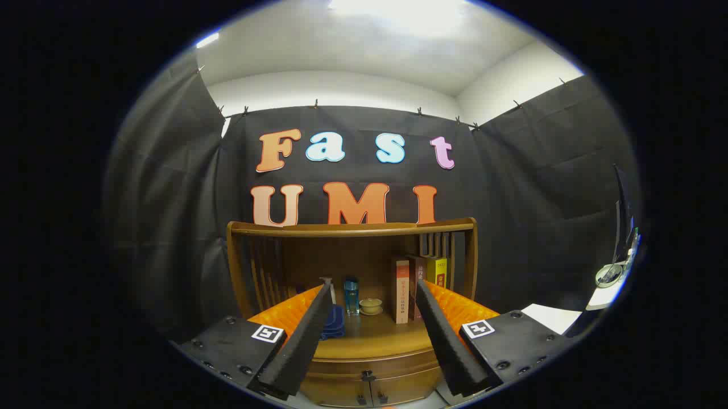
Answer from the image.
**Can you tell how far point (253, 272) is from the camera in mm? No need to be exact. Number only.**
405

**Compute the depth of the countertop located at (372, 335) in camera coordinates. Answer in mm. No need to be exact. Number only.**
463

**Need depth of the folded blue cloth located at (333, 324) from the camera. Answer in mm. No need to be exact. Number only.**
455

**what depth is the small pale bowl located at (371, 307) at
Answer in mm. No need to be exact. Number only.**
597

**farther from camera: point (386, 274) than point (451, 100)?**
Nope

